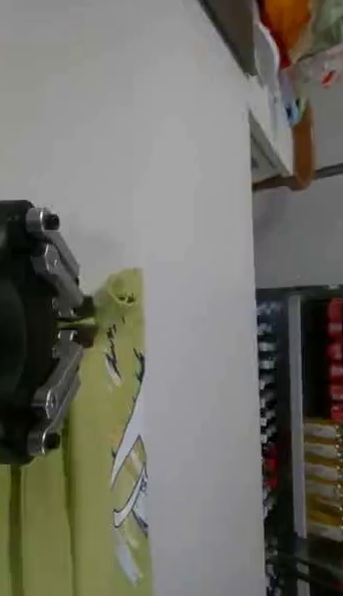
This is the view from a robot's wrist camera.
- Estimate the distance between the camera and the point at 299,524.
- 47.8 inches.
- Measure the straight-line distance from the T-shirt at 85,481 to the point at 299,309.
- 44.5 inches.
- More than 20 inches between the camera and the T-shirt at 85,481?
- No.
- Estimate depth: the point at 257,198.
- 75.7 inches.
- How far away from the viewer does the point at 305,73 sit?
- 28.1 inches.
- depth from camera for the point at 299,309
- 48.2 inches.
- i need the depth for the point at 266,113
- 28.7 inches.
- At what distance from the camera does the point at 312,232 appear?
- 69.1 inches.
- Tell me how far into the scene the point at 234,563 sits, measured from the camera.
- 18.2 inches.
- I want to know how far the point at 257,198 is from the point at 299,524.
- 62.4 inches.
